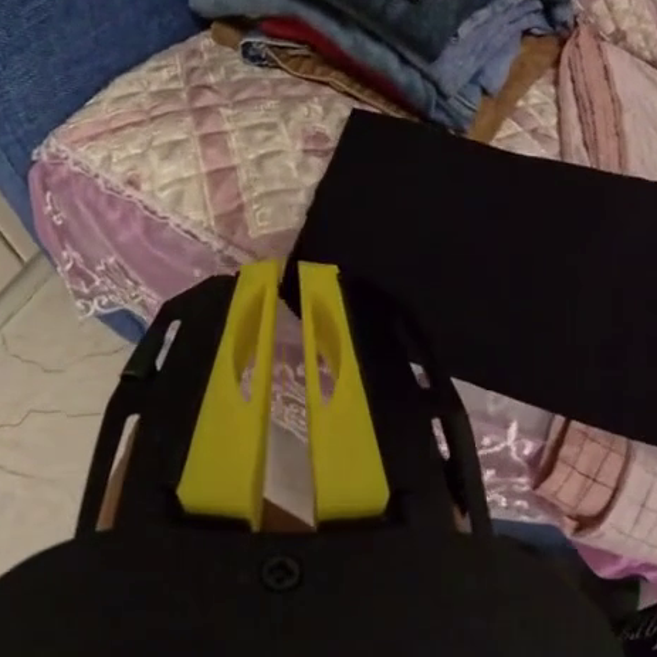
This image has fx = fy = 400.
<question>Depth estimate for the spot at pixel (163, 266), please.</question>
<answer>about 377 mm</answer>
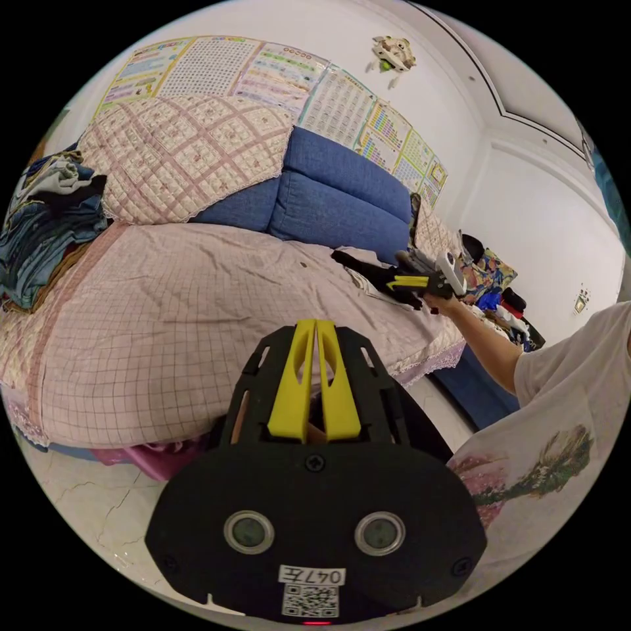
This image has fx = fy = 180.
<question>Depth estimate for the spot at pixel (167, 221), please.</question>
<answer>about 625 mm</answer>
